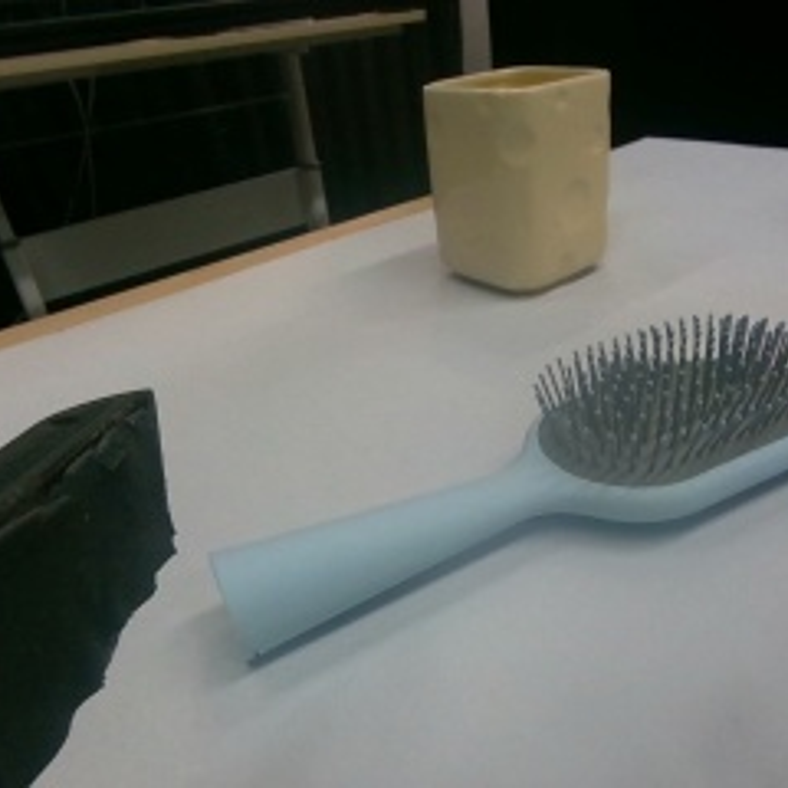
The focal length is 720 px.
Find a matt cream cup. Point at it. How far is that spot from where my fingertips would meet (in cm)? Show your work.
Where the fingertips would meet: pixel (510, 441), depth ≈ 11.4 cm
Matt cream cup: pixel (517, 175), depth ≈ 37.0 cm
Ahead = object depth - fingertip depth = 37.0 - 11.4 = 25.6 cm
Right of the fingertips ≈ 2.5 cm
Down from the fingertips ≈ -12.1 cm
Straight-line distance = √(ahead² + right² + down²) = √(25.6² + 2.5² + (-12.1)²) = 28.4 cm
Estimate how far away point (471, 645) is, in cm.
20.2
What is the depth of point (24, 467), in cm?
6.9
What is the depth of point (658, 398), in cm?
23.8
